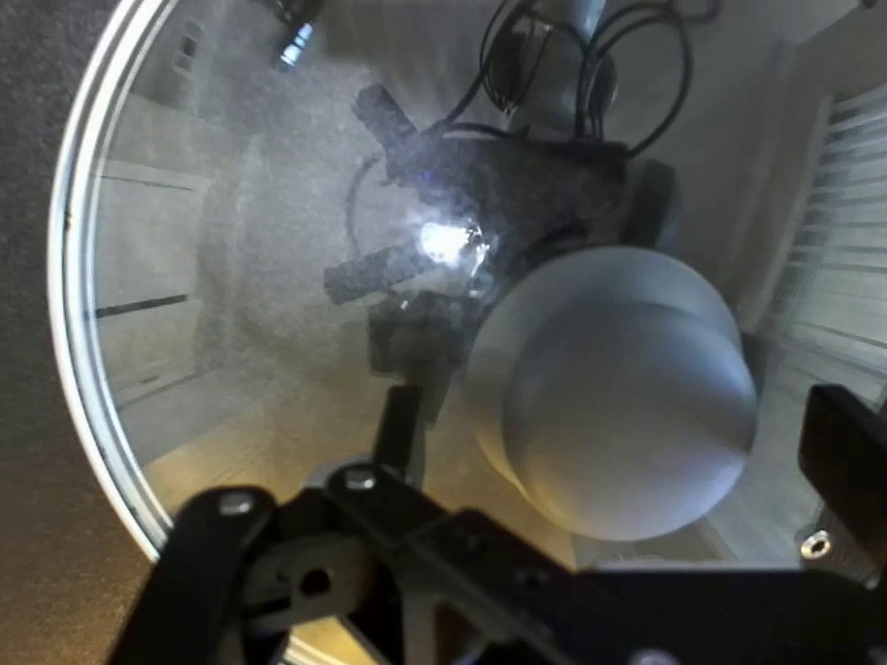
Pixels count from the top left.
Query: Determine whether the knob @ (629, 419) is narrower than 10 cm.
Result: yes
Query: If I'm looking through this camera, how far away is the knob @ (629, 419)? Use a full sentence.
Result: Looking through the camera, the knob @ (629, 419) is about 131 mm away.
